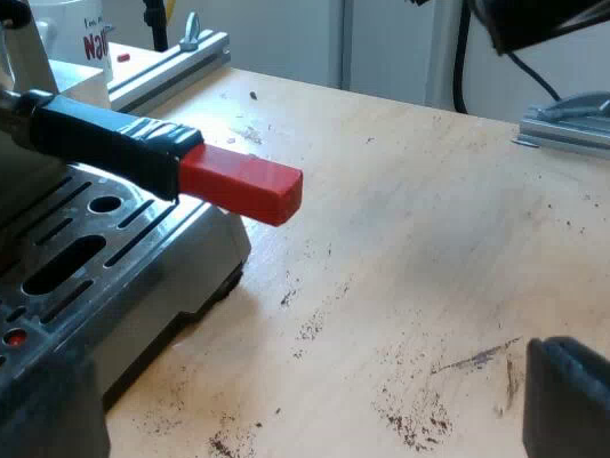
**Roughly how much farther back than the point at column 534, row 448 is the point at column 304, row 250? In mm, please. Roughly is fine. Leave out the unit.**
364

**how far away is the point at column 312, row 15 from the machine at pixel column 200, row 256
In mm, please. Roughly is fine. Leave out the unit.**
1309

**How far off is the machine at pixel column 200, row 256 from whoever took this picture? In mm, please. Roughly is fine. Leave out the unit.**
401

**How far from the camera would you say the drip tray at pixel column 57, row 256 is? In mm, please. Roughly is fine. Leave out the unit.**
379

**From the camera's point of view, is the point at column 378, row 271 more than 900 mm away?**
no

**What distance is the point at column 21, row 419 from the camera at? In mm, please. Roughly is fine. Leave out the unit.**
91

**Less than 1000 mm between the lens and the point at column 418, row 191?**
yes

**Could you estimate how far the point at column 312, row 15 is from the camera? In mm, please. Roughly is fine. Leave out the unit.**
1606

